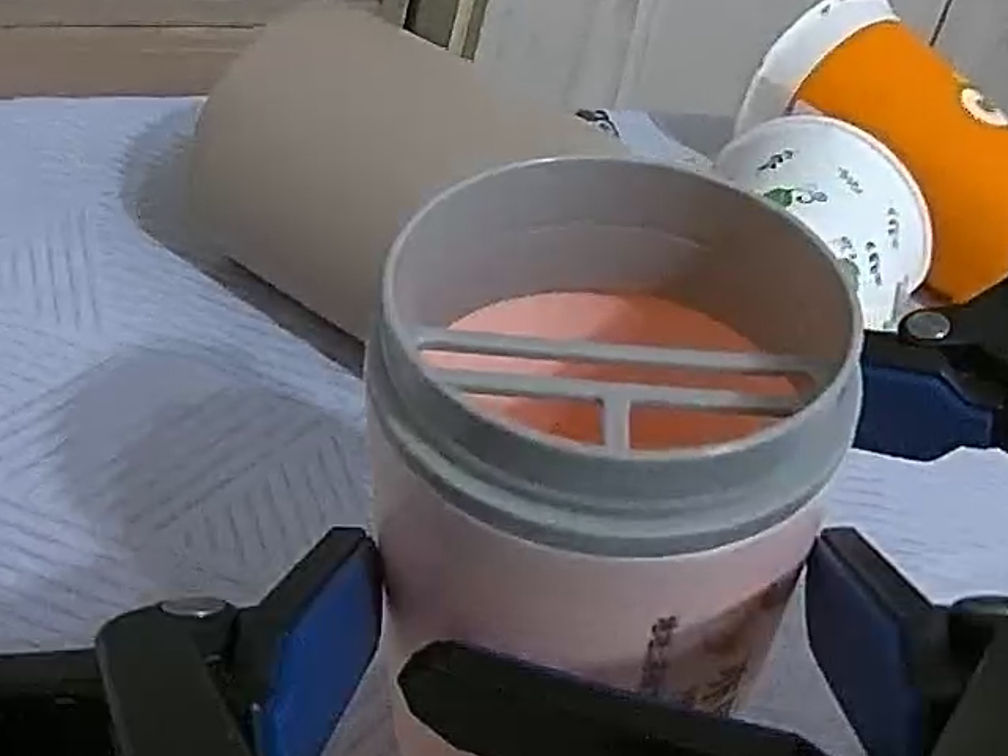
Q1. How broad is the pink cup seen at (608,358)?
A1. I'd estimate 5.4 centimetres.

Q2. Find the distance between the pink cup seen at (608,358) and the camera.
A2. The camera is 14.0 centimetres from the pink cup seen at (608,358).

